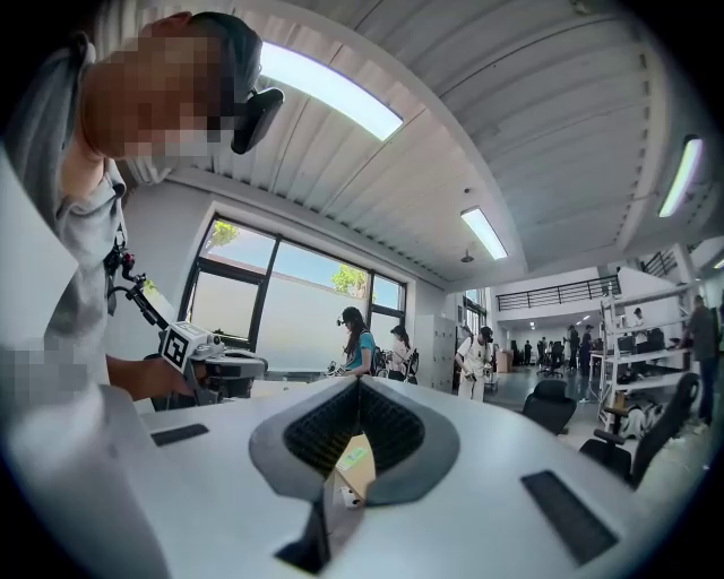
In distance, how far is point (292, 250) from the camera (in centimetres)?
231.0

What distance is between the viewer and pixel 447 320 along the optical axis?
2897 mm

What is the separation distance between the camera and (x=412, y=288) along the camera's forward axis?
3209 mm

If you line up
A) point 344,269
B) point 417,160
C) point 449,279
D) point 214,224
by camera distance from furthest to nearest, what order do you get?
1. point 449,279
2. point 344,269
3. point 214,224
4. point 417,160

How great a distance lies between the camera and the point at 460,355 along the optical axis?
2.23m

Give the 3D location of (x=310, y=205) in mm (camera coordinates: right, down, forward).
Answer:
(-650, -1130, 2021)

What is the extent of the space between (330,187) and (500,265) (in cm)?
324.0

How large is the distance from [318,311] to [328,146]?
6.538ft

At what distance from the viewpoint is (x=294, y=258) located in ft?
7.60

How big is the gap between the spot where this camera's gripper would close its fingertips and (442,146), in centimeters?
175.4

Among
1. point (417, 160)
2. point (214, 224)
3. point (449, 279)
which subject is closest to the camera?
point (417, 160)

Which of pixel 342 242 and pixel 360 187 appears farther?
pixel 342 242

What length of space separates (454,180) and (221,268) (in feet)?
9.18

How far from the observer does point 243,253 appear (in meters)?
1.94

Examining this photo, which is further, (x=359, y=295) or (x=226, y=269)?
(x=359, y=295)

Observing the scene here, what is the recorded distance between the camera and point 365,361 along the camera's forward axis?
1.50 metres

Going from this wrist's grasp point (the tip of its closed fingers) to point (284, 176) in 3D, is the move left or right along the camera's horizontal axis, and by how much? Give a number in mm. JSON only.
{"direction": "left", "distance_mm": 841}

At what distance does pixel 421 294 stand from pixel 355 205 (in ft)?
6.84

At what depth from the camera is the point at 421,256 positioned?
115.37 inches

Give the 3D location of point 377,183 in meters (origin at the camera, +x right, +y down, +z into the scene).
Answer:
(0.171, -1.139, 1.606)

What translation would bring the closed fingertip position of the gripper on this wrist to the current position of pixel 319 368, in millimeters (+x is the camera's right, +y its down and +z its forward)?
(-581, 1022, 2179)

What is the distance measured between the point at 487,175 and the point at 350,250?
73.57 inches

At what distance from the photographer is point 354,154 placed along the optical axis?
51.34 inches

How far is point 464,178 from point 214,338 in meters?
2.06

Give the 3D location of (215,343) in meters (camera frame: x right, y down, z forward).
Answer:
(-0.269, 0.094, 0.254)

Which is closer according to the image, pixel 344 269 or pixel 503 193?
pixel 503 193

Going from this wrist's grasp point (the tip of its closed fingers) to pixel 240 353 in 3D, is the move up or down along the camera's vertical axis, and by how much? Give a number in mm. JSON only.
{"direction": "down", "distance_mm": 63}
